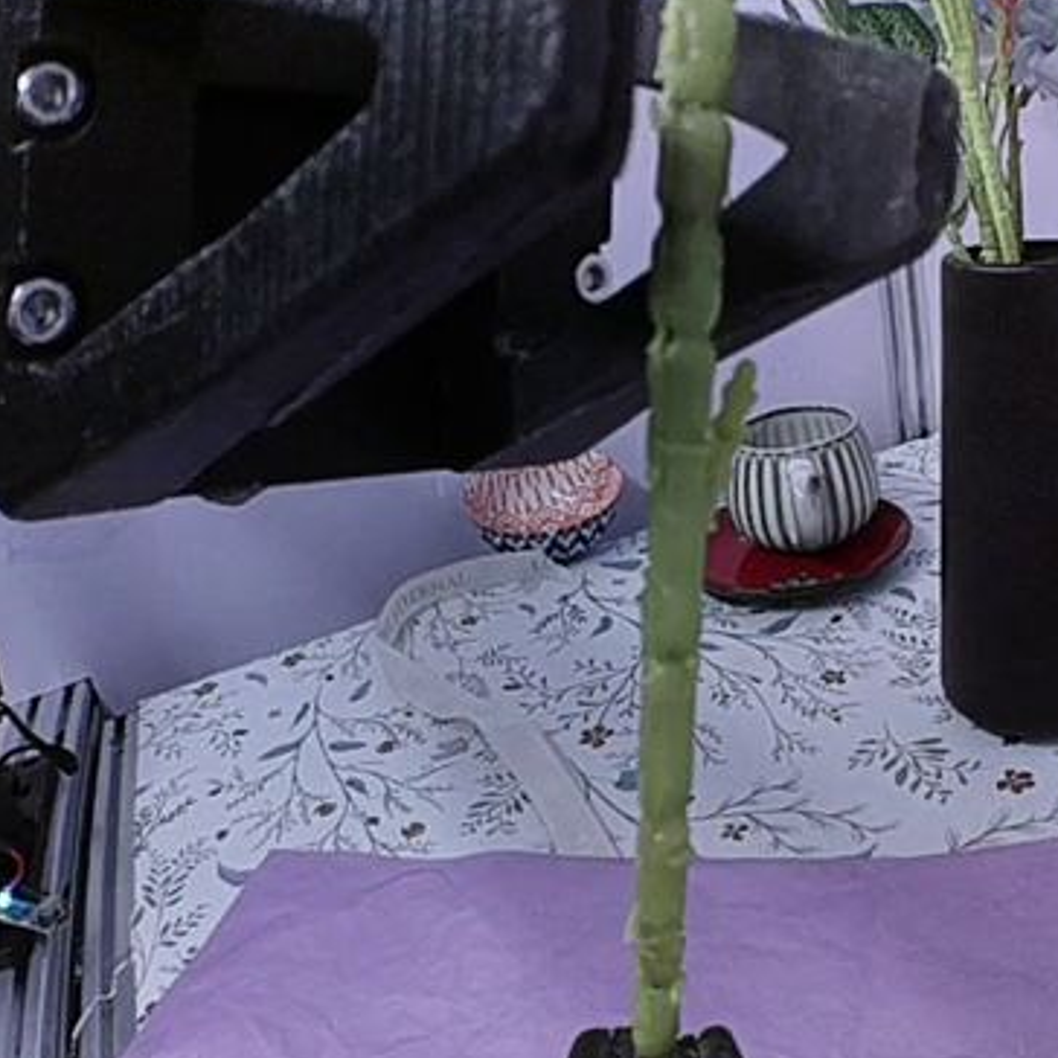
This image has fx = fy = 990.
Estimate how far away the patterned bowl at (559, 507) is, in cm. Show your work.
Physical size: about 10.0 cm
Opposite edges: (478, 526), (618, 500)
Apparent size = sqrt((618 - 478)^2 + (526 - 500)^2) = 142 px
Depth = focal length * physical size / apparent size = 990 * 10.0 / 142 = 69.7 cm
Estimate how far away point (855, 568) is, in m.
0.591
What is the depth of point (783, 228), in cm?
8.3
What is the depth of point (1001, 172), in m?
0.356
